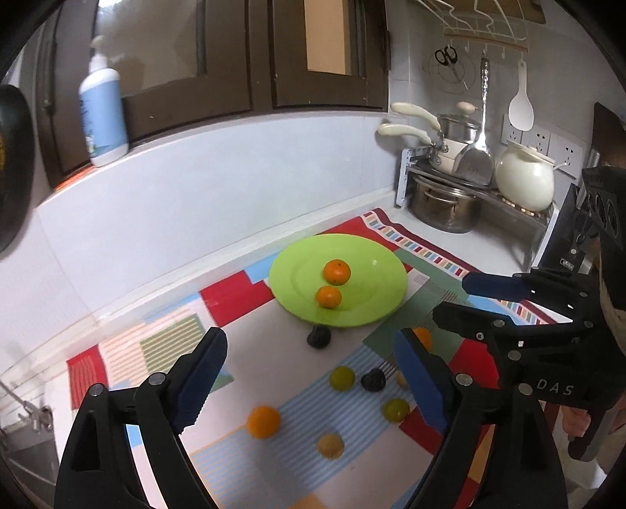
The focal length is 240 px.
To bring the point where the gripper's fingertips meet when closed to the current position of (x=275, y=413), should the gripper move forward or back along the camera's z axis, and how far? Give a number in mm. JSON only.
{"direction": "forward", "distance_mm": 73}

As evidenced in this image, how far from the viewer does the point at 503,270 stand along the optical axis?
1.278 ft

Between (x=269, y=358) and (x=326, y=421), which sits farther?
(x=269, y=358)

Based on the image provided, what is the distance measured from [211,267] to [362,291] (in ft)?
0.781

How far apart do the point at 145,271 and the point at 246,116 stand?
294 millimetres

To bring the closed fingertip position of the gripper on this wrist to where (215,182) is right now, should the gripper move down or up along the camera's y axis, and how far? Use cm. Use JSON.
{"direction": "up", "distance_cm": 15.2}

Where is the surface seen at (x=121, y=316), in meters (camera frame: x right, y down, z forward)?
(-0.285, 0.077, 0.275)

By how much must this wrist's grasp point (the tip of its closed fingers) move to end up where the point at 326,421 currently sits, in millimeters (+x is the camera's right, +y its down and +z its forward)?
(18, 128, 82)

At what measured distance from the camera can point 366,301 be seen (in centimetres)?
34.0

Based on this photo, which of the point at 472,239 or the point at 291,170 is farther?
the point at 472,239

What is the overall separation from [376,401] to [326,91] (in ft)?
1.758

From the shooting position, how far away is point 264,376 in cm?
25.9

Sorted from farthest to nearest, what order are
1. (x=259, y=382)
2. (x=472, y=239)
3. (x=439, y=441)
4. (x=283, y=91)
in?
1. (x=472, y=239)
2. (x=283, y=91)
3. (x=259, y=382)
4. (x=439, y=441)

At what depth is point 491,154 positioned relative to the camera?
369mm

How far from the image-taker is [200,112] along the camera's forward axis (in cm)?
28.9

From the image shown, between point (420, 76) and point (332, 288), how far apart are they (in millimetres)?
595

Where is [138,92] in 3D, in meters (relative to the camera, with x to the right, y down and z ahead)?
(-0.247, -0.249, 0.209)

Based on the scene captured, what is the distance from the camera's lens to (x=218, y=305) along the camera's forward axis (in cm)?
34.3

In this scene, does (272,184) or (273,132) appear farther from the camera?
(272,184)

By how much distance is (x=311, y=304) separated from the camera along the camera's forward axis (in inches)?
13.09

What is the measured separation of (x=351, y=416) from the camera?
21.6 cm

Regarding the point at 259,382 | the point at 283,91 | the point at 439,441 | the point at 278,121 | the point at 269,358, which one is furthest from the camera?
the point at 283,91

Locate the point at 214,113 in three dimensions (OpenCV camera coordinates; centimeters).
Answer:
(-15.1, -24.1, 30.5)

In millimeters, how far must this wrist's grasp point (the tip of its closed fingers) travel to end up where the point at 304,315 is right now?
181

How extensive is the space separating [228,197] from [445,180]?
0.445 metres

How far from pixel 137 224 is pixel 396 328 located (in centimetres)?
37.9

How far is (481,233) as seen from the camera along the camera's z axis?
0.505 meters
